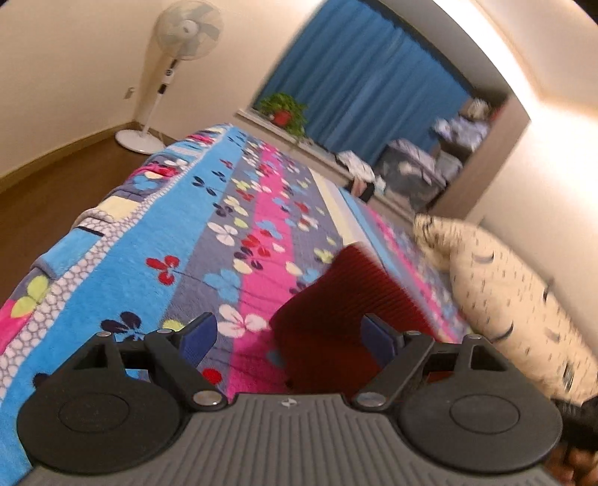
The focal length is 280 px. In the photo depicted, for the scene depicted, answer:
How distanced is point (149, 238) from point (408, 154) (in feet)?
7.755

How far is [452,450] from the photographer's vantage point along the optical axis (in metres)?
0.038

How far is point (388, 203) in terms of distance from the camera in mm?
2311

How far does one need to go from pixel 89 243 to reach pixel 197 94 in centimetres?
183.9

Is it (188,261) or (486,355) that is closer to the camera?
(486,355)

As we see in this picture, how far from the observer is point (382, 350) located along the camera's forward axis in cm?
11.2

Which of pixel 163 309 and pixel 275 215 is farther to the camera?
pixel 275 215

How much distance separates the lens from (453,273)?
1.347m

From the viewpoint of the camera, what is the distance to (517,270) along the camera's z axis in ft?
3.759

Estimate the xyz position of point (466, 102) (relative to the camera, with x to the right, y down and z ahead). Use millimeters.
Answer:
(1999, -1682, 2385)

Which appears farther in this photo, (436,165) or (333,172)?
(436,165)

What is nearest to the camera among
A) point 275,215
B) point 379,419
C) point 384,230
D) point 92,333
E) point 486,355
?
point 379,419

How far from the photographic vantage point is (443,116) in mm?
2488

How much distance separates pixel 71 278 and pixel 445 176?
2896 millimetres

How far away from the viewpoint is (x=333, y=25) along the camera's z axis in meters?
2.003

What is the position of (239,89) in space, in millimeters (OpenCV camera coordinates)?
(-377, -1167, 1754)

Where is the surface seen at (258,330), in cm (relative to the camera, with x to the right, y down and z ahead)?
(-4.8, 11.7, 39.6)

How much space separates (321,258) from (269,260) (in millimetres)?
194

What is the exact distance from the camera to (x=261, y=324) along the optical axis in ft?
1.339

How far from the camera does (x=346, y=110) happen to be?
2451 millimetres

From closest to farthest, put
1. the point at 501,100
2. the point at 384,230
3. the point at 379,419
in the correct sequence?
the point at 379,419 < the point at 384,230 < the point at 501,100

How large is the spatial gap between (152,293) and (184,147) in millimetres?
640

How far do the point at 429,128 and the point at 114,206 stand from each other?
3.092m
